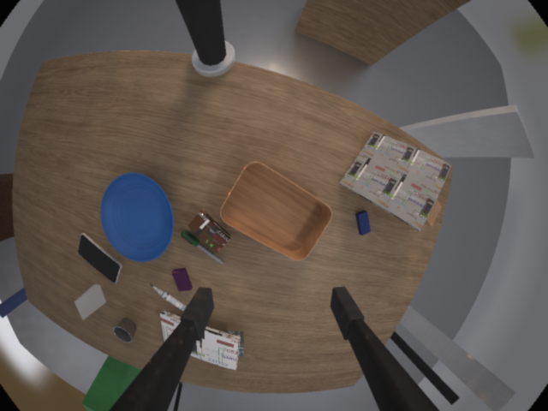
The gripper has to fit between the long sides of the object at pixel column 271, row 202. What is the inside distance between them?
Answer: Around 0.117 m
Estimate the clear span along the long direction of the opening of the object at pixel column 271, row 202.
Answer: Around 0.182 m
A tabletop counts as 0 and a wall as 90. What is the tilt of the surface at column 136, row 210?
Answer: Around 0°
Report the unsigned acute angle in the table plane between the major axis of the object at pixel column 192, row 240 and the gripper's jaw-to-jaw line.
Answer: Around 40°
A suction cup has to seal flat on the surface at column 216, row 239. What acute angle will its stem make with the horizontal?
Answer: Around 90°
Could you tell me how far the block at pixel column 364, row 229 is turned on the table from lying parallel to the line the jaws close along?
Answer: Around 72°
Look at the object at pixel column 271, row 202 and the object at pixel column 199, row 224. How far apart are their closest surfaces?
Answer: Around 0.022 m
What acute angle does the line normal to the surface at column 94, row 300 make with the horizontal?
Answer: Around 12°
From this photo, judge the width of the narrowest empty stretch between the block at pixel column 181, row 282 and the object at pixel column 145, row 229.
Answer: Around 0.048 m
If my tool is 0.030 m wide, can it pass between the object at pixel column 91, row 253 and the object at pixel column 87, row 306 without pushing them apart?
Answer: Yes
